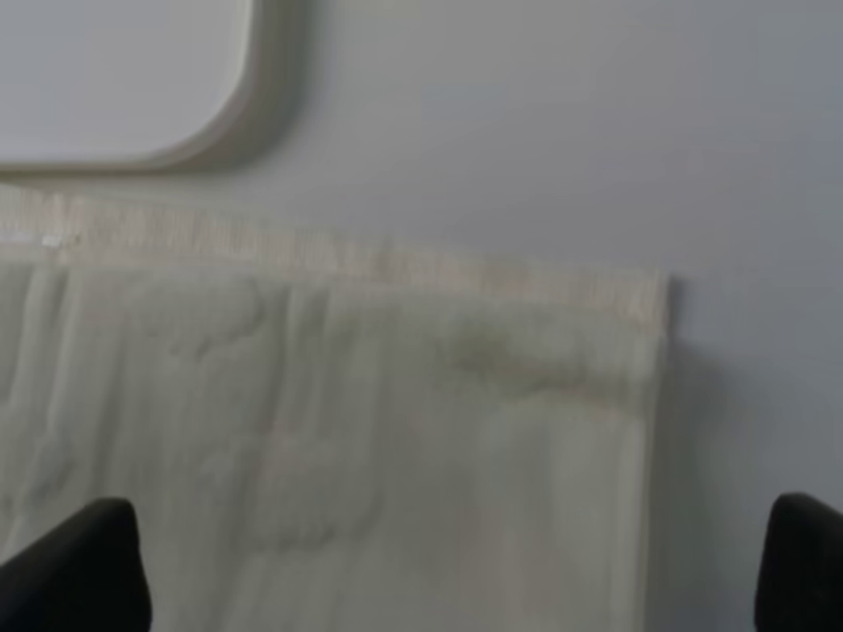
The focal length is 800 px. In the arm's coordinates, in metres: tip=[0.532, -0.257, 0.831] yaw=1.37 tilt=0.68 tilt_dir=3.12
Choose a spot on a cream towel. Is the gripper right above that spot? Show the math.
Cream towel: at (358, 437)
Going straight down, the gripper lands at: (473, 529)
Error right in the picture: about -0.030 m
Error up in the picture: about 0.024 m
Picture right, in the arm's axes = (cos(yaw), sin(yaw)) = (cos(1.37), sin(1.37)) = (0.199, 0.980)
Picture up, in the arm's axes = (-sin(yaw), cos(yaw)) = (-0.980, 0.199)
Move = error right * picture right + error up * picture up = -0.030 * (0.199, 0.980) + 0.024 * (-0.980, 0.199) = (-0.029, -0.025) m
New position = tip + move = (0.532, -0.257) + (-0.029, -0.025) = (0.503, -0.282) m
Length of the move = sqrt((-0.029)^2 + (-0.025)^2) = 0.038 m
Lined up (within 0.02 m)? 0.038 >= 0.02, so no
